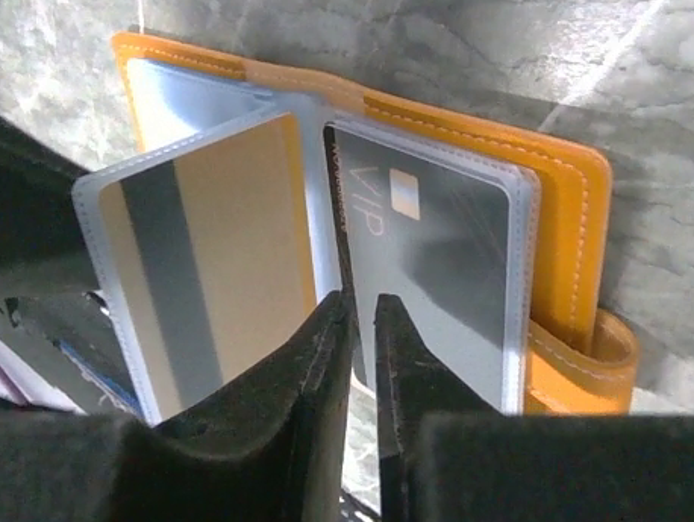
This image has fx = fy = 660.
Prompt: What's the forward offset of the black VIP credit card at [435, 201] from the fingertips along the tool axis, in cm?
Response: 1.3 cm.

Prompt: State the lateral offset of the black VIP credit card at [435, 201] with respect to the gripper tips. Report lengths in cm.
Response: Right 1.6 cm.

